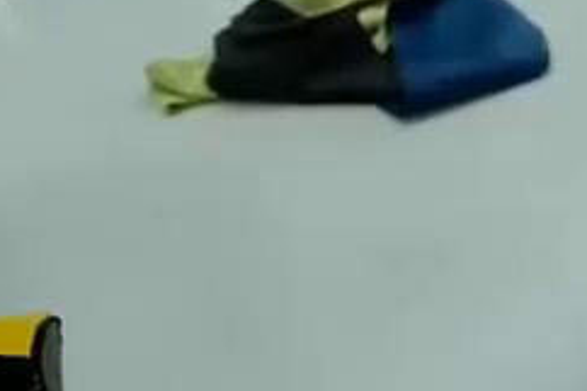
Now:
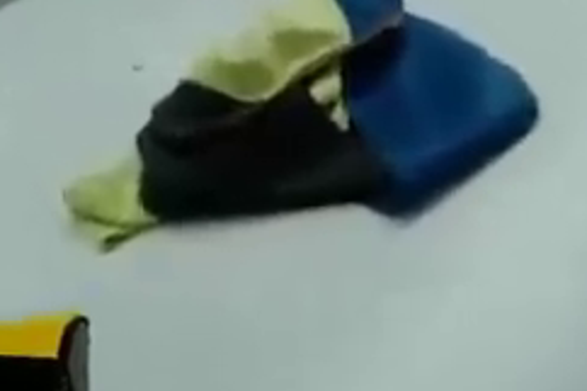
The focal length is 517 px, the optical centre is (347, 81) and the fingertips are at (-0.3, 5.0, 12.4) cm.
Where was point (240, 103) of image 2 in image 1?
[299, 15]
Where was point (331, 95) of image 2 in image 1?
[375, 22]
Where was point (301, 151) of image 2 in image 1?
[335, 57]
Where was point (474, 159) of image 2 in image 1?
[480, 88]
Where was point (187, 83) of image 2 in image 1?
out of view
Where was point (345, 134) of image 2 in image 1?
[381, 55]
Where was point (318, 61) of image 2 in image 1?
out of view
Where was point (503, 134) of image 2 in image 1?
[511, 75]
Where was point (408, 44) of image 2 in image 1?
out of view
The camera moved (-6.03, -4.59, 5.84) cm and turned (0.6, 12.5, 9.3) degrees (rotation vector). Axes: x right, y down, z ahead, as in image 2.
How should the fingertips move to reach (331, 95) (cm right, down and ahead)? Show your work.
In image 1: (375, 22)
Lens distortion: small
Without the rotation = (375, 22) rotated by (-0.6, -12.5, -9.3) degrees = (252, 32)
Disparity in x = 252 - 331 = -79 px
Pixels from centre = 252 - 347 = -95 px
Depth = (focal length × move right - pixels from centre × move ahead) / disparity = (517 × (-6.03) - (-95) × 5.84) / (-79) = (-3117.51 - (-554.8)) / (-79) = -2562.71 / (-79) = 32.4 cm
Right of the camera = (x - centre x) × depth / focal length = (331 - 347) × 32.4 / 517 = -1.0 cm
Down from the camera = (y - centre y) × depth / focal length = (95 - 81) × 32.4 / 517 = 0.9 cm
Offset = (right, down, depth) - fingertips = (-1.0, 0.9, 32.4) - (-0.3, 5.0, 12.4) = (-0.7, -4.1, 20.0) cm
Between the fingers? no
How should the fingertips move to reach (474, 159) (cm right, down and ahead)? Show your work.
In image 1: (480, 88)
Lens distortion: small
Without the rotation = (480, 88) rotated by (-0.6, -12.5, -9.3) degrees = (365, 81)
Disparity in x = 365 - 474 = -109 px
Pixels from centre = 365 - 347 = 18 px
Depth = (focal length × move right - pixels from centre × move ahead) / disparity = (517 × (-6.03) - 18 × 5.84) / (-109) = (-3117.51 - 105.12) / (-109) = -3222.63 / (-109) = 29.6 cm
Right of the camera ≈ 7.5 cm
Down from the camera ≈ 4.5 cm
Offset = (right, down, depth) - fingertips = (7.5, 4.5, 29.6) - (-0.3, 5.0, 12.4) = (7.8, -0.5, 17.2) cm
Between the fingers? no
